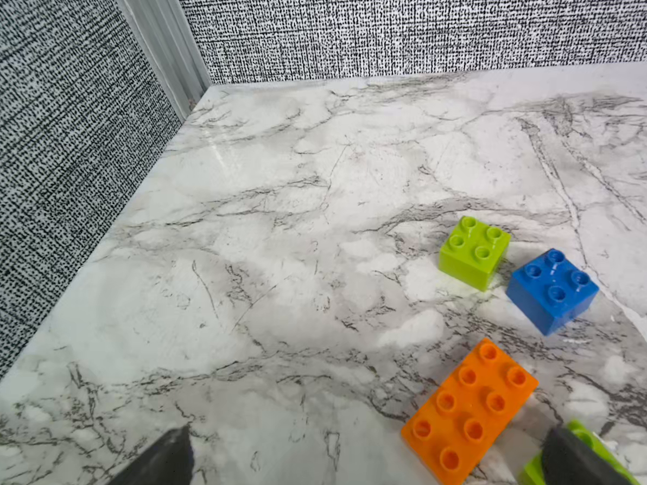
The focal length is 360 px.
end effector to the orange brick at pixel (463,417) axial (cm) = 5.2
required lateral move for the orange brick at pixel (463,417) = right
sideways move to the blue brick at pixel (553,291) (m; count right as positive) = 0.099
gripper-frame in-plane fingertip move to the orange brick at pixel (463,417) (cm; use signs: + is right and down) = [4.7, 5.5]
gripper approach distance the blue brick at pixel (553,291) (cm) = 9.3
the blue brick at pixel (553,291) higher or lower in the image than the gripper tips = higher
